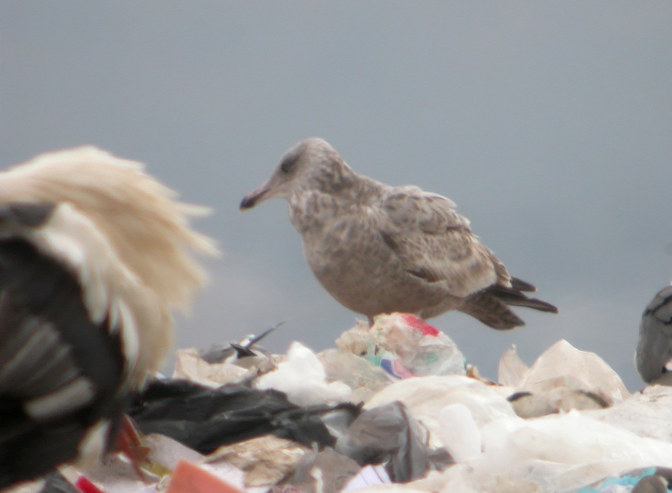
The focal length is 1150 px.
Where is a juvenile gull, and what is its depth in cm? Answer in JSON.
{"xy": [388, 243], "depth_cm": 167.6}
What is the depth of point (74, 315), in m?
0.916
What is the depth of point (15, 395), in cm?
90.7
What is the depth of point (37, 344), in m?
0.906
